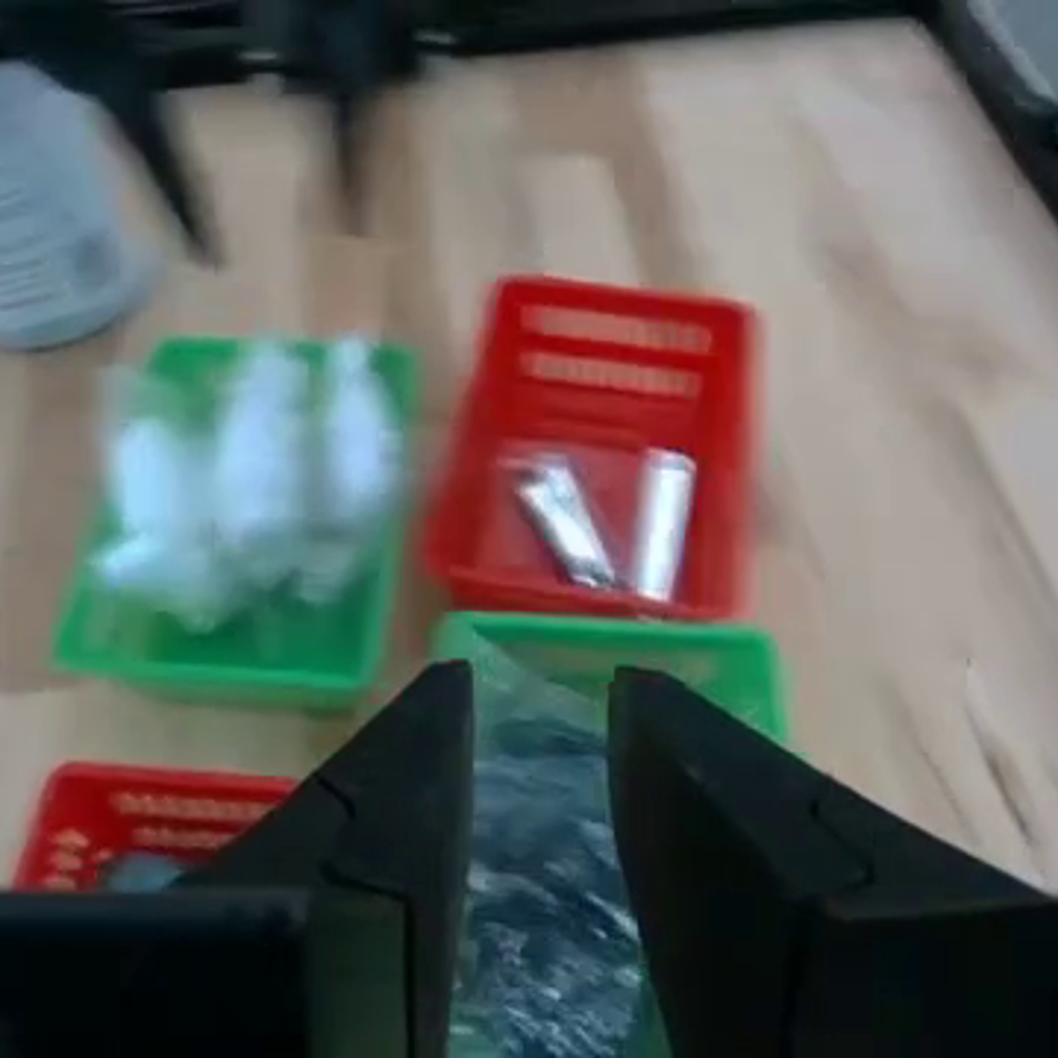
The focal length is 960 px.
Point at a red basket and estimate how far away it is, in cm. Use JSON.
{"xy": [615, 365], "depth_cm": 43.4}
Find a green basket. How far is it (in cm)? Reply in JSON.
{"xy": [310, 677], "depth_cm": 31.7}
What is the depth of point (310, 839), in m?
0.065
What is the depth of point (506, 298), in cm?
41.5
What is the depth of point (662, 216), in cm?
51.8
